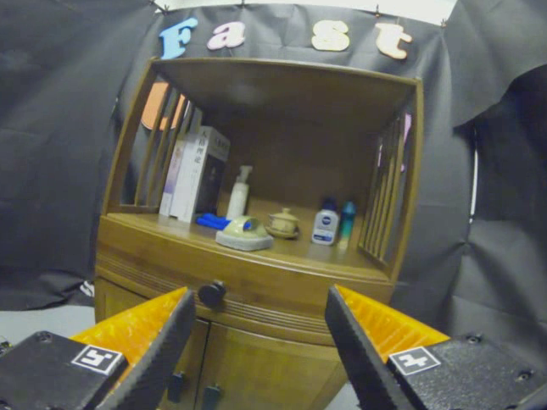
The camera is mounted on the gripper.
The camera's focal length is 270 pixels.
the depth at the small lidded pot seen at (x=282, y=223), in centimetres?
68.5

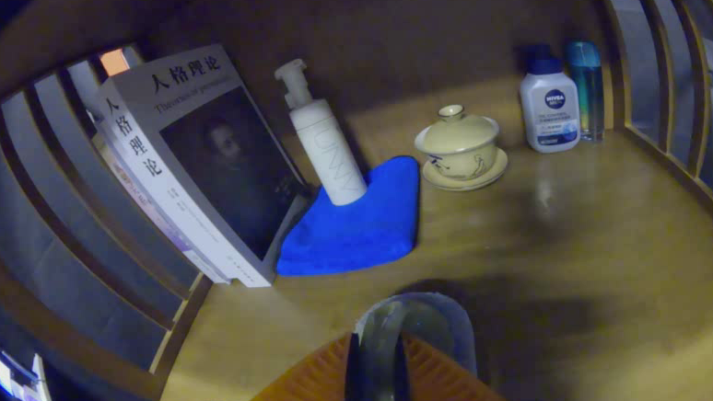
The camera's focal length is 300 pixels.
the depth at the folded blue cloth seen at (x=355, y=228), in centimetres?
26.0

